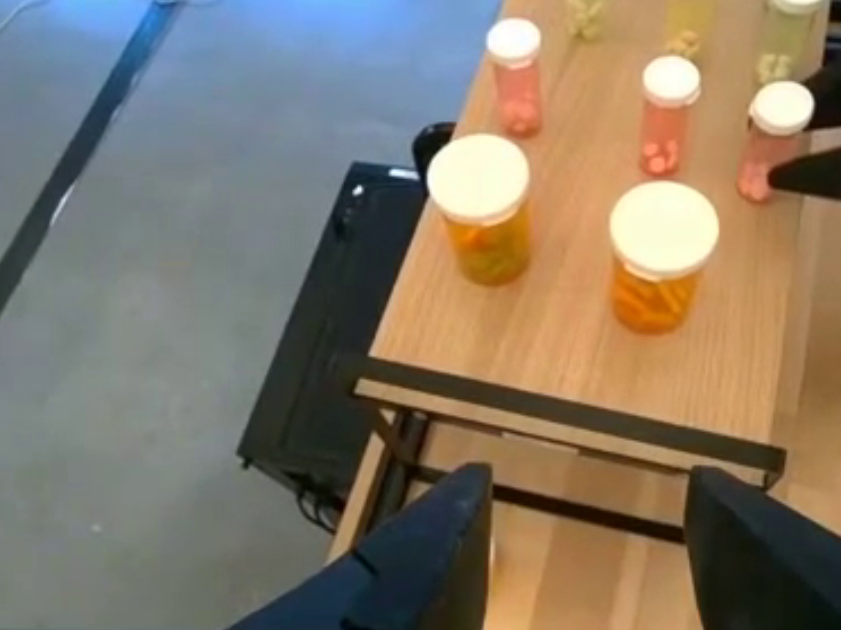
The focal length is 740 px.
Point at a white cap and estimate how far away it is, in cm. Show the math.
Location: (663, 215)
Endpoints: (611, 230), (717, 230)
Span in pixels = 717 - 611 = 106 px
True span ≈ 4.6 cm
Depth = focal length · true span / span in pixels = 740 · 4.6 / 106 = 32.1 cm
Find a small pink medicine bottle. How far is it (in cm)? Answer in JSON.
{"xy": [783, 105], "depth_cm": 35.0}
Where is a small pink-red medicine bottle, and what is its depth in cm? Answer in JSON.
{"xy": [672, 75], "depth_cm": 36.3}
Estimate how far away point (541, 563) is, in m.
0.462
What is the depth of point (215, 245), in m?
1.566
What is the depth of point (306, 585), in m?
0.067
